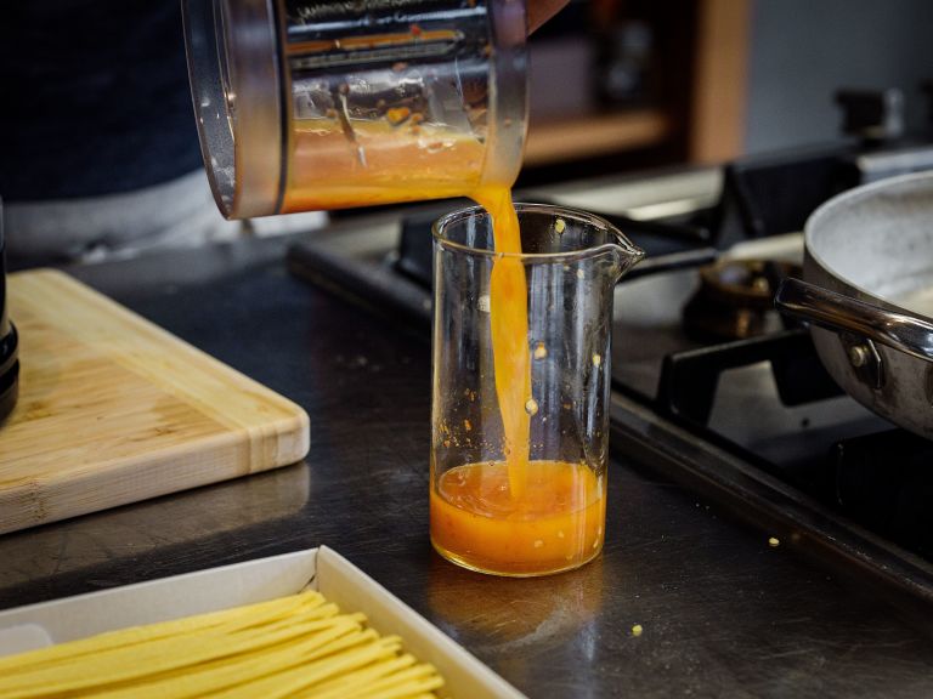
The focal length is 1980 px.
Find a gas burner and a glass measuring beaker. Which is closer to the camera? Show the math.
Gas burner: pixel (736, 299), depth ≈ 108.1 cm
Glass measuring beaker: pixel (554, 397), depth ≈ 83.5 cm
Compare the depths: 83.5 < 108.1
Answer: glass measuring beaker
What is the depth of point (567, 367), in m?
0.832
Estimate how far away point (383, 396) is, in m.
1.011
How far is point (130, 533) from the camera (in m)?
0.873
